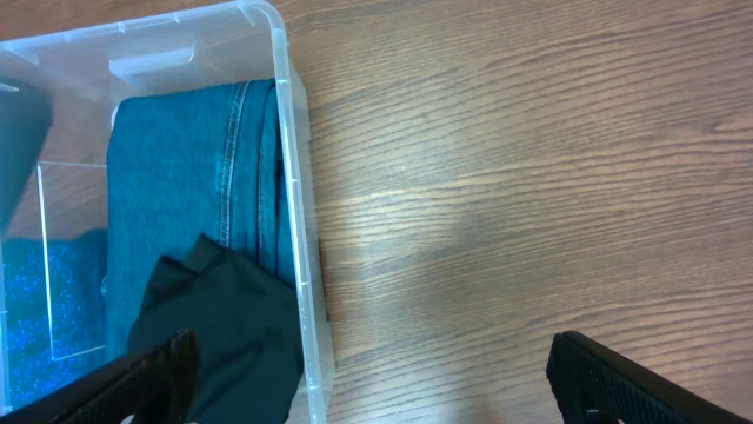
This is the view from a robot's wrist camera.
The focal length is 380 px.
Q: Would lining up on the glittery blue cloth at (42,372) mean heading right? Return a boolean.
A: False
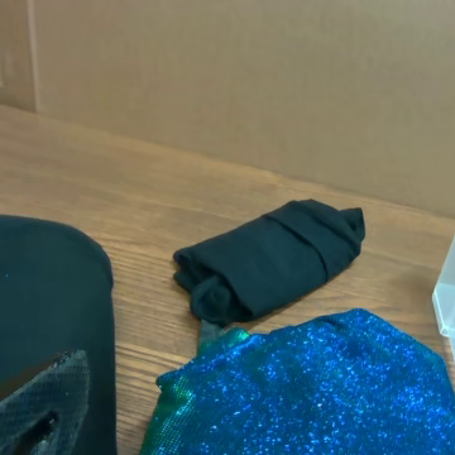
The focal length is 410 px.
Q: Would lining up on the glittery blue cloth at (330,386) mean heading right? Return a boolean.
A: True
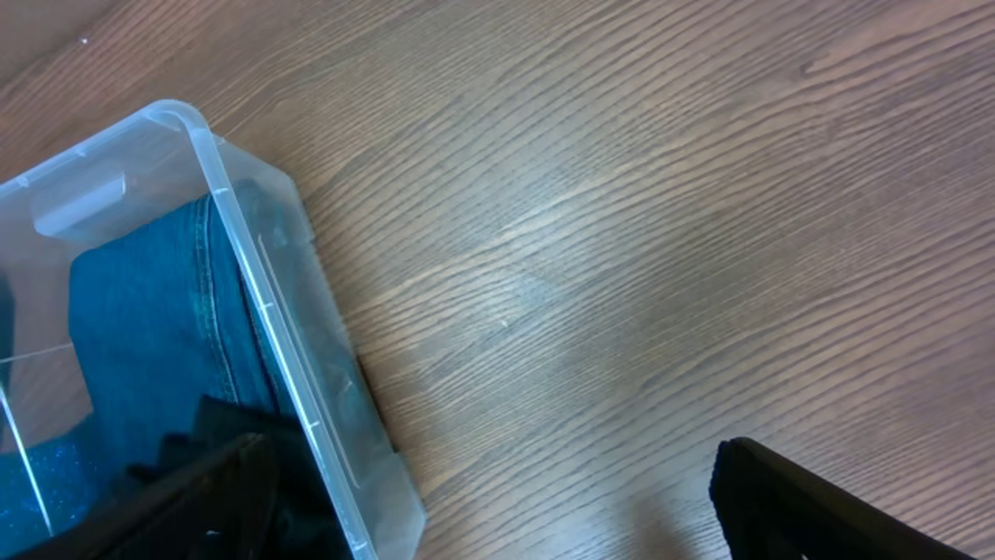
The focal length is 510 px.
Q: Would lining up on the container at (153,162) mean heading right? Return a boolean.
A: False
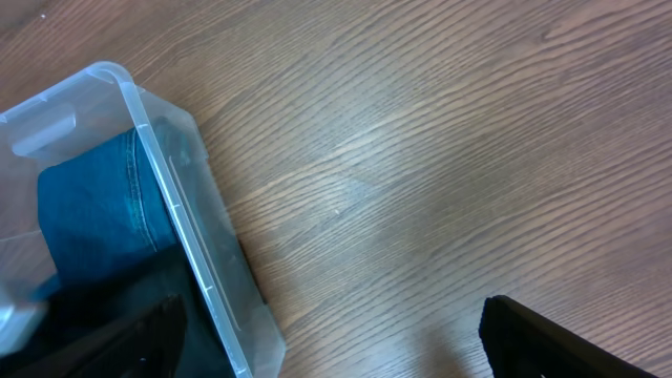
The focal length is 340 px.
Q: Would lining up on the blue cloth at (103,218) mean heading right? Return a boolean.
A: False
